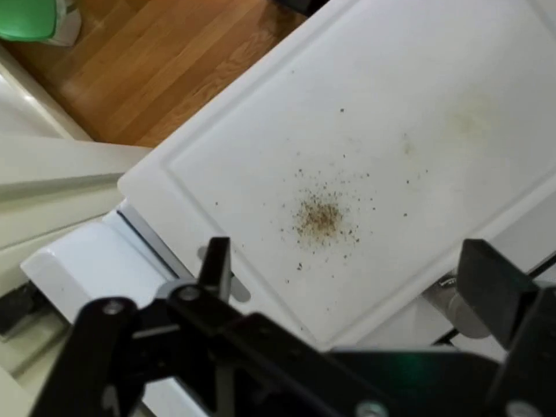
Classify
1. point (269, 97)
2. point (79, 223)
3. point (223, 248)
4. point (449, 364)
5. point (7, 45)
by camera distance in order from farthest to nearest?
point (7, 45)
point (79, 223)
point (269, 97)
point (223, 248)
point (449, 364)

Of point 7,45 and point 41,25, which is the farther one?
point 7,45

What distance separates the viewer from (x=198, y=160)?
416mm

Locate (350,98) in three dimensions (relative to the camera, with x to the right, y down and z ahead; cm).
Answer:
(7.0, -10.7, 41.5)

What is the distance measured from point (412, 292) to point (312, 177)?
0.161 m

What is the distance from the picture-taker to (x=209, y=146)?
1.361 feet

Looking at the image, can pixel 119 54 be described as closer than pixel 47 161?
No

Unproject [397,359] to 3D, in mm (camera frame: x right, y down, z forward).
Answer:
(26, 34, 95)

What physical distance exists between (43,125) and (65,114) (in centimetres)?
22.6

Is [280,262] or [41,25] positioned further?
[41,25]

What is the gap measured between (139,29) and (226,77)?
315 millimetres

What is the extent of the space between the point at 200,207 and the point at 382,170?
0.184 metres

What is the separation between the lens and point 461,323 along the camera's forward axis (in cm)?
39.3

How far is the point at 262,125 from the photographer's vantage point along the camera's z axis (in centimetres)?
41.3

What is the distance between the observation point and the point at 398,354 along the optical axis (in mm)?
97

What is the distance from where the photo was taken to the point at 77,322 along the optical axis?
0.101m

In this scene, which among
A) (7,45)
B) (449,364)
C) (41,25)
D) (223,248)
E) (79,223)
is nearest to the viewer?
(449,364)

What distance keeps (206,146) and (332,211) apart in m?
0.140

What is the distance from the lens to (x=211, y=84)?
137.8 cm

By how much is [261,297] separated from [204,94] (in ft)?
3.536

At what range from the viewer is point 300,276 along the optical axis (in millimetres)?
434

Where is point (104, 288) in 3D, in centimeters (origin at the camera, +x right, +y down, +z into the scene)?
(-15.7, 7.2, 37.8)

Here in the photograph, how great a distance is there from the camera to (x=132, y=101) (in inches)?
54.37
